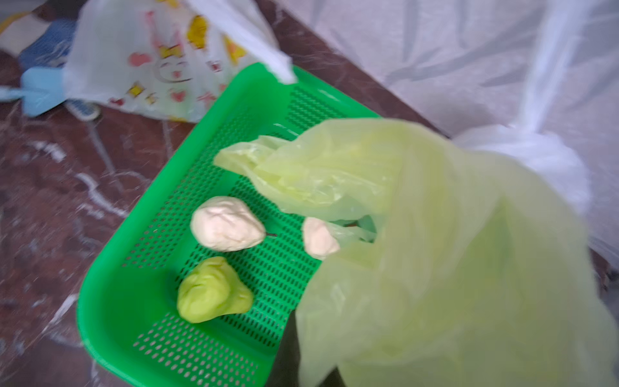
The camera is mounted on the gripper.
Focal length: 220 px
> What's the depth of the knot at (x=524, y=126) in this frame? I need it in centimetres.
roughly 23.8 cm
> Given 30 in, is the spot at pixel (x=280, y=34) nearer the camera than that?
yes
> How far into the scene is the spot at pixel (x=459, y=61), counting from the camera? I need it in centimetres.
roughly 37.1 cm
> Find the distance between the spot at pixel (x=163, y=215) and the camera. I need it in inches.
roughly 10.0 in
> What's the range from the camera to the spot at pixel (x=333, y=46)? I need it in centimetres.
roughly 46.1 cm
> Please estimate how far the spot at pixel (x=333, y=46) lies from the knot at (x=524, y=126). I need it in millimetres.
roughly 362 mm
